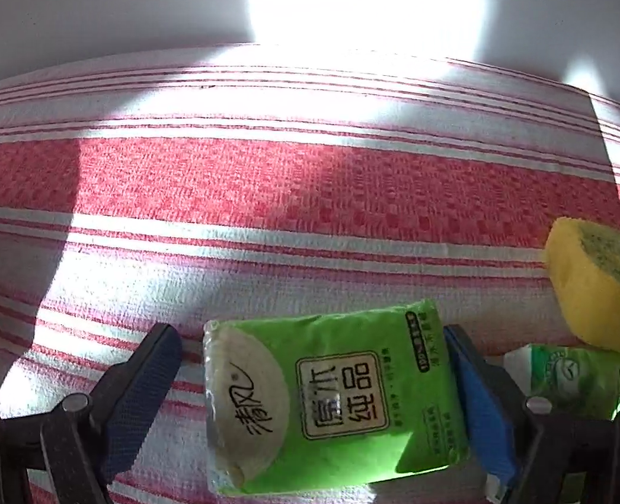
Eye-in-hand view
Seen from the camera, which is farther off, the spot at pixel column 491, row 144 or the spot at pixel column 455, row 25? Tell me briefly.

Farther: the spot at pixel column 455, row 25

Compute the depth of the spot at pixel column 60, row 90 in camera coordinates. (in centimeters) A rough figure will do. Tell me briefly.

20 centimeters or so.

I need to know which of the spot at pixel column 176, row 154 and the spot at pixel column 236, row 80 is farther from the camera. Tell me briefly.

That's the spot at pixel column 236, row 80.

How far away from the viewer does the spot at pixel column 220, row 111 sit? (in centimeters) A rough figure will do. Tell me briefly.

Close to 18 centimeters.

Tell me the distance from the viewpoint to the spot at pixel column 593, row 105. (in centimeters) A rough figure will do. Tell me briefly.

Somewhere near 22 centimeters.

